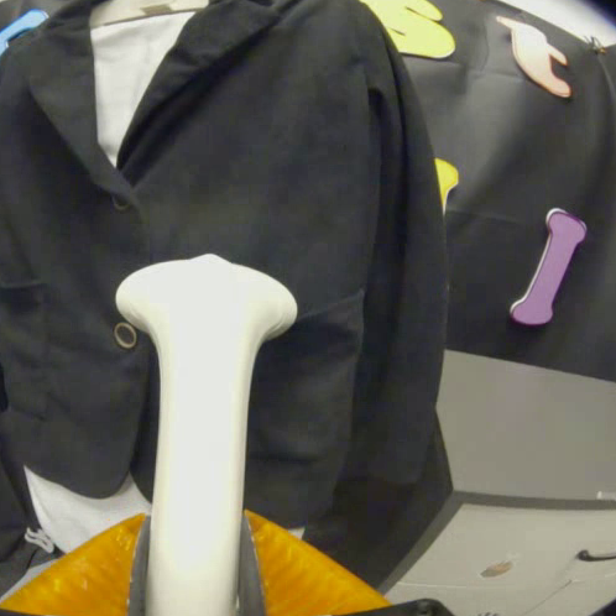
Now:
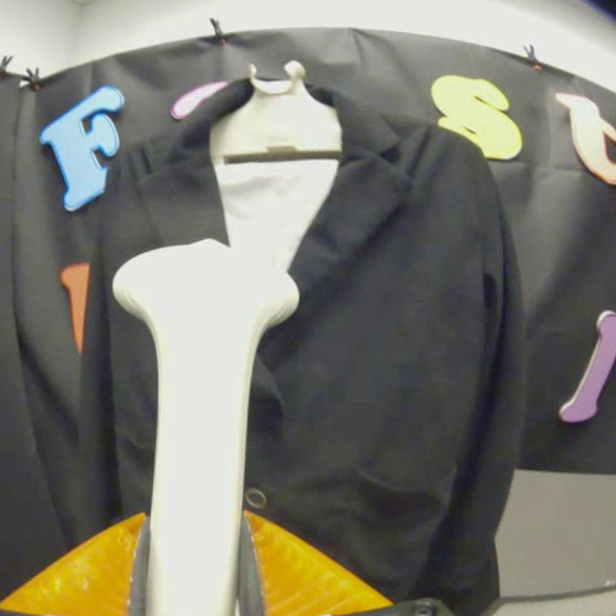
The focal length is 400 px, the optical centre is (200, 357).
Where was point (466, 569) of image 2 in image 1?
[406, 455]
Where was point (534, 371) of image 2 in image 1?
[473, 259]
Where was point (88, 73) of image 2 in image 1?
[19, 4]
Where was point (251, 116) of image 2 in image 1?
out of view
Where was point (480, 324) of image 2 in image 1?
[368, 134]
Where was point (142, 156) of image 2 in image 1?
[31, 35]
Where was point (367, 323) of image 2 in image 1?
[228, 128]
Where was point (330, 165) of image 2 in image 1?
[199, 12]
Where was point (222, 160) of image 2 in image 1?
[100, 25]
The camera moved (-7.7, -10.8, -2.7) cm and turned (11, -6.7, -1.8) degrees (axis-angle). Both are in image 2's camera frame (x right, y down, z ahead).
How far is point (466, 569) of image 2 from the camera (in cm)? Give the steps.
Match in image 1: (406, 455)
Lens distortion: too large to triangulate
Depth ≈ 29.2 cm
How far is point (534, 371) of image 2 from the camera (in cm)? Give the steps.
Match in image 1: (473, 259)
Lens distortion: too large to triangulate
Depth ≈ 58.5 cm
